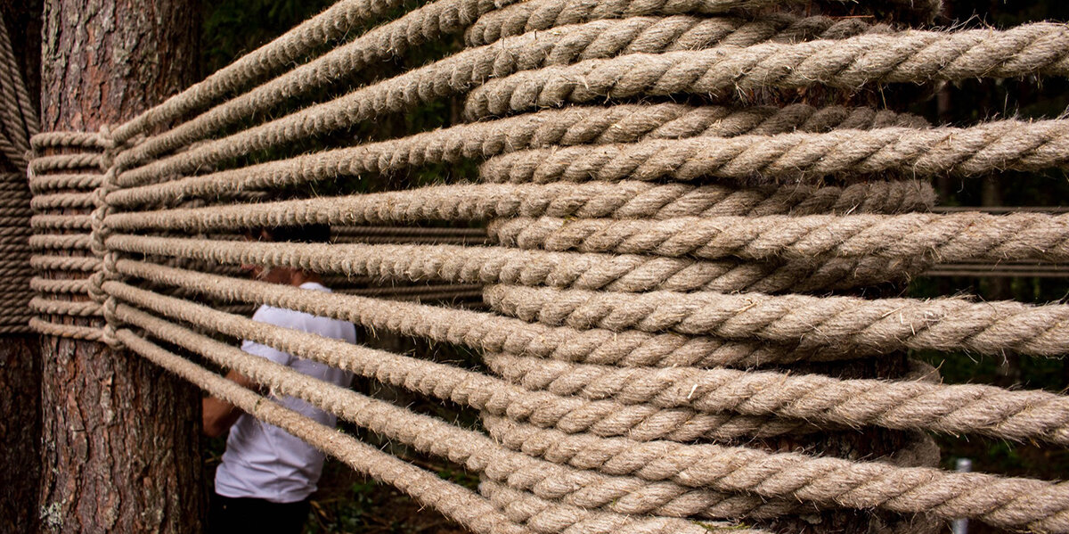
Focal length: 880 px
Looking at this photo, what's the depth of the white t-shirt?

2.38 m

